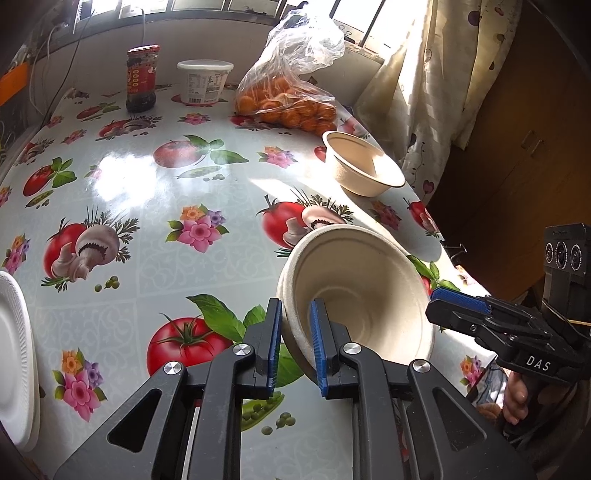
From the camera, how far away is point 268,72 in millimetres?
325

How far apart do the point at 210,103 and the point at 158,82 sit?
0.723ft

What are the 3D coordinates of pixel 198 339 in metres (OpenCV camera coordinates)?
(-0.071, 0.068, 0.148)

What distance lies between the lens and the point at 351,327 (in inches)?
7.18

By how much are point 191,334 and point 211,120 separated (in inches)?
13.77

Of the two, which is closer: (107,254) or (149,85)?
(107,254)

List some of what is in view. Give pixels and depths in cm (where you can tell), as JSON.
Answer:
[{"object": "white plate", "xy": [15, 355]}, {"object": "white tub", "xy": [205, 83], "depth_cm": 32.8}, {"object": "beige paper bowl", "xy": [362, 295], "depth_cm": 19.7}, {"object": "curtain", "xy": [425, 92], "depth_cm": 42.8}, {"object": "table", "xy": [148, 185], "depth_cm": 21.4}, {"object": "dark jar", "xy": [142, 79]}]

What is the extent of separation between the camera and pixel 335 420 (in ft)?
0.45

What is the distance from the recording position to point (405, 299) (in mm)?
179

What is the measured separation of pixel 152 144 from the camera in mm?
257

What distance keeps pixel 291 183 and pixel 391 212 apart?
15.7 centimetres

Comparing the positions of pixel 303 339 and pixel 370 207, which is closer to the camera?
pixel 303 339

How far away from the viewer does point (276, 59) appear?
0.31 m

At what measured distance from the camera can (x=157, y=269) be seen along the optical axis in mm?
167

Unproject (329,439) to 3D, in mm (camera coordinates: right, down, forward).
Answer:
(27, 146, 126)

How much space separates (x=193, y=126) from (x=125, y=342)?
0.33m

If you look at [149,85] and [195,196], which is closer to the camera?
[195,196]

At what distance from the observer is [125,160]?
0.23 metres
